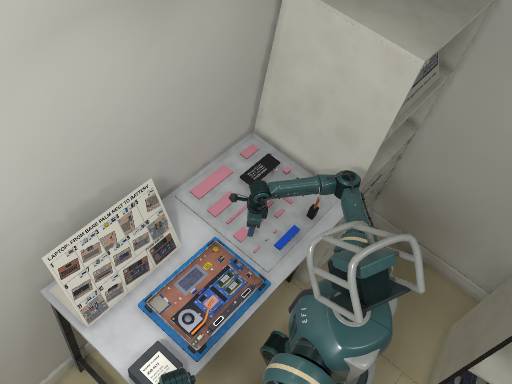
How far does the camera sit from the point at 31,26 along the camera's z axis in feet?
3.262

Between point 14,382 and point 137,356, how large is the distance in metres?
0.716

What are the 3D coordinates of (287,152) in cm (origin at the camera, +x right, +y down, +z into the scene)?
(13.8, -17.3, 212.8)

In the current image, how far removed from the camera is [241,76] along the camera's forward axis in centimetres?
183.7

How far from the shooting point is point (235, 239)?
1821 mm

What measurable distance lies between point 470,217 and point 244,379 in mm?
1397

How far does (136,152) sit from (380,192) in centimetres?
161.2

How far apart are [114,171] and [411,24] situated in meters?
1.074

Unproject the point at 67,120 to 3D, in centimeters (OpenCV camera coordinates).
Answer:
(-48.1, -18.3, 124.2)

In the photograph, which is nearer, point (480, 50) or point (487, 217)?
point (480, 50)

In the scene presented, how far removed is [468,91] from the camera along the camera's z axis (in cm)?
213.1

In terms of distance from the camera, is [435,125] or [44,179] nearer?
[44,179]

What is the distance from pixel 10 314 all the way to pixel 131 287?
0.389 meters

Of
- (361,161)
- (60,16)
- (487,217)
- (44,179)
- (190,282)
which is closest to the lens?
(60,16)

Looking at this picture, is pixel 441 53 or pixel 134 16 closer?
pixel 134 16

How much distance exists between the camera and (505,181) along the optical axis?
2259 millimetres

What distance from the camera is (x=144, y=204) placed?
1609 mm

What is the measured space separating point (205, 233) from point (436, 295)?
1589mm

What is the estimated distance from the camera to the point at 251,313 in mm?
1660

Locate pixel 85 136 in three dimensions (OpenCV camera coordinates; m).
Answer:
(-0.468, -0.152, 1.336)

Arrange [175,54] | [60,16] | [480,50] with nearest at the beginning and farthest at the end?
1. [60,16]
2. [175,54]
3. [480,50]

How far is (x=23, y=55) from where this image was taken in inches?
40.20

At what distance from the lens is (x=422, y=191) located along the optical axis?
2.611m
